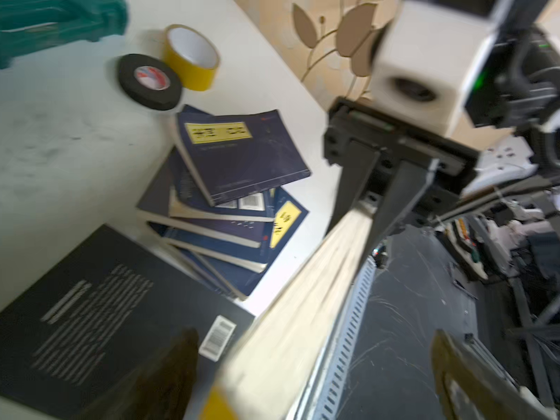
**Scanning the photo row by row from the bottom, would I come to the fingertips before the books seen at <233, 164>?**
yes

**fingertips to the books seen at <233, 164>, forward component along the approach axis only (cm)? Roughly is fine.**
26 cm

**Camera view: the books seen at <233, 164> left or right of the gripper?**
left

